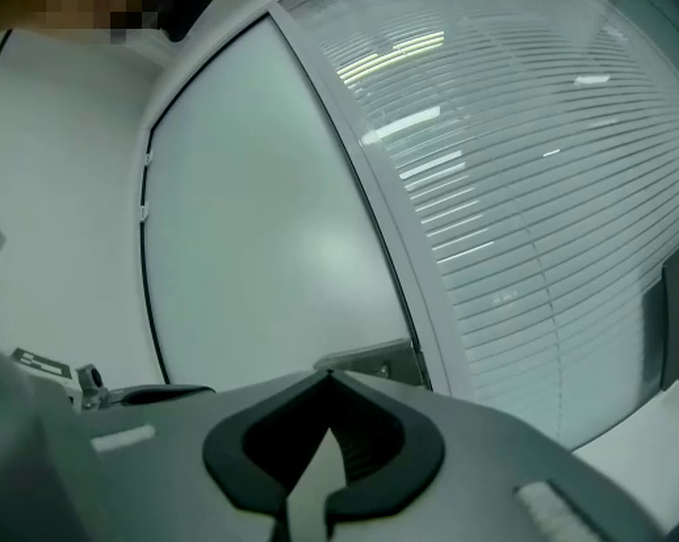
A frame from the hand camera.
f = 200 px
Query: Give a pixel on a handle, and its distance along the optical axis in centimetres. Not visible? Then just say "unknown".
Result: <368, 362>, 27.0 cm
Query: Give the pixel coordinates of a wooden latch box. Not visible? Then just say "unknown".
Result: unknown
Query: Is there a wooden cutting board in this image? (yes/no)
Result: no
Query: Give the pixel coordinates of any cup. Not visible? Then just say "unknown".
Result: unknown
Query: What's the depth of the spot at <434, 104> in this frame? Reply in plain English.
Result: Along the camera's viewing axis, the spot at <434, 104> is 25.3 cm out.
